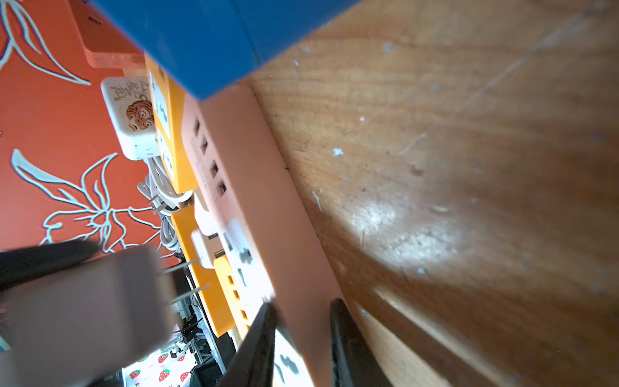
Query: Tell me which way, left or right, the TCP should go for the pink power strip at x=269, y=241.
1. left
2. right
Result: 1
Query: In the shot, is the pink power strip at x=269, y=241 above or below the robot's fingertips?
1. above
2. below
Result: 1
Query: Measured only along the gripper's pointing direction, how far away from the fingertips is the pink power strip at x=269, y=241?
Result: 6 mm
